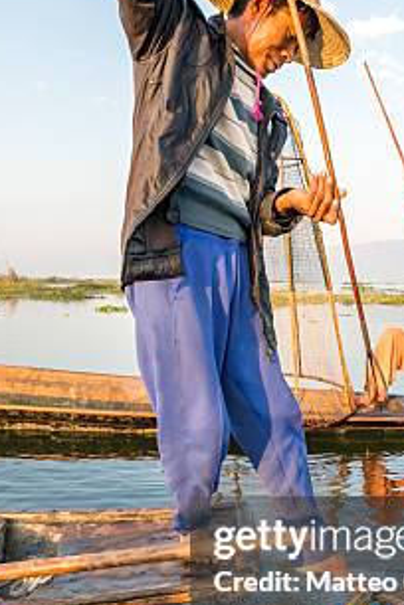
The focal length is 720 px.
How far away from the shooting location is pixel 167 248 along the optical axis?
2.26 m

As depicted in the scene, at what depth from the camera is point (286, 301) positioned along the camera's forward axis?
7.12 metres

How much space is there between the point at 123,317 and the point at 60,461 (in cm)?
1638

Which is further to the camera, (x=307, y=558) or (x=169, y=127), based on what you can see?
(x=307, y=558)

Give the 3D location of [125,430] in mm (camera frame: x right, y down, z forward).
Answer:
(-770, 1316, 7392)

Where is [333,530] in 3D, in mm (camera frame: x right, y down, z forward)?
(513, 895, 2708)

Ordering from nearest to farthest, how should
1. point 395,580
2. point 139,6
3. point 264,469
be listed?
point 139,6 < point 264,469 < point 395,580

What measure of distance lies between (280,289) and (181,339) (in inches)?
192

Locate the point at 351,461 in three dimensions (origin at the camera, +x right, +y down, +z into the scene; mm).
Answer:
(1430, 1528, 6663)

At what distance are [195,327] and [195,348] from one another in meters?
0.07

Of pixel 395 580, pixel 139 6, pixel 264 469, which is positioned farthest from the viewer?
pixel 395 580

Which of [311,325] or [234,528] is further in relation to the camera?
[311,325]

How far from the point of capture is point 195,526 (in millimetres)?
2428

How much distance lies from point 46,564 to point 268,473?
0.81m

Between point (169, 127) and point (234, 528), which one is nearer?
point (169, 127)

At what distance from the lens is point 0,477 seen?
5.98 m

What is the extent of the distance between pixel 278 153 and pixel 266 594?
2.00 metres

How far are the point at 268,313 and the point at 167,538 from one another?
114 cm

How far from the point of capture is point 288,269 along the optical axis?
22.0 ft

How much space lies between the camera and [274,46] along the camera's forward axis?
2540 mm

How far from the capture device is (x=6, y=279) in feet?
142

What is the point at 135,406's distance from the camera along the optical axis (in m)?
7.36

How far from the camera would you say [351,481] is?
593 cm
